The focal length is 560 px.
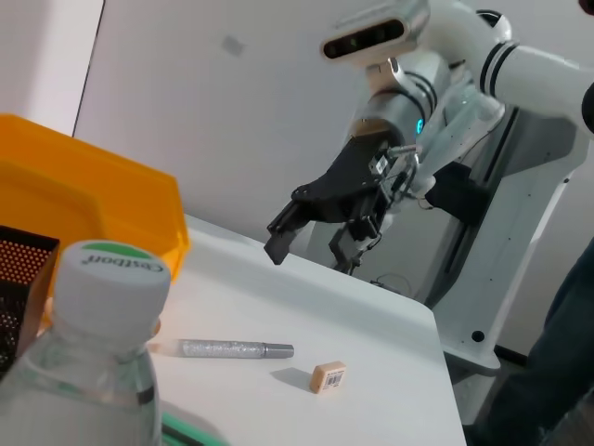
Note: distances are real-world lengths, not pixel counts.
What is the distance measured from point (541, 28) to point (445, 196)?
85.3 centimetres

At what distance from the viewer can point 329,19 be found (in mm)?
813

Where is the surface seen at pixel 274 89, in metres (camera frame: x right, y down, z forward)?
(-0.024, -0.203, 0.845)

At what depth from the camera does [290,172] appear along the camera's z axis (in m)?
0.874

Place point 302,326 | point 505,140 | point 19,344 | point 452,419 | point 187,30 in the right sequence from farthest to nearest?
1. point 505,140
2. point 187,30
3. point 302,326
4. point 452,419
5. point 19,344

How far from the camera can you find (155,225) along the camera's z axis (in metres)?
0.543

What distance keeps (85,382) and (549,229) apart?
2649mm

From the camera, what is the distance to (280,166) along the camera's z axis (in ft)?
2.865

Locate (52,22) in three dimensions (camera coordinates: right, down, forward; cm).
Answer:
(-30.5, -26.0, 73.3)

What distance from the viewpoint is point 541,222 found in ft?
6.264

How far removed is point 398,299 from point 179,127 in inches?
16.45

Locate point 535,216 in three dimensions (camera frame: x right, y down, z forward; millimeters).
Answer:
(817, -31, 1903)

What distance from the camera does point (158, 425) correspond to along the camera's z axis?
185 millimetres

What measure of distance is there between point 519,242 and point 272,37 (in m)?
1.404

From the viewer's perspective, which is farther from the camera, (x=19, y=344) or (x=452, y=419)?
(x=452, y=419)

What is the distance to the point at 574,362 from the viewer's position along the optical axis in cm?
130.0

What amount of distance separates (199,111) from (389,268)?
153.9 cm

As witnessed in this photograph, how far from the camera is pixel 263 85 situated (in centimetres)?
84.5

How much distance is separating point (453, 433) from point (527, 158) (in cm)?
159.3

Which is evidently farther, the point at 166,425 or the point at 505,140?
the point at 505,140

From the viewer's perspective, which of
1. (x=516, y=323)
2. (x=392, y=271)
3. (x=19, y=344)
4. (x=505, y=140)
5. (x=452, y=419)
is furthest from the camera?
(x=516, y=323)

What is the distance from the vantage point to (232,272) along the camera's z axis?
69.1cm
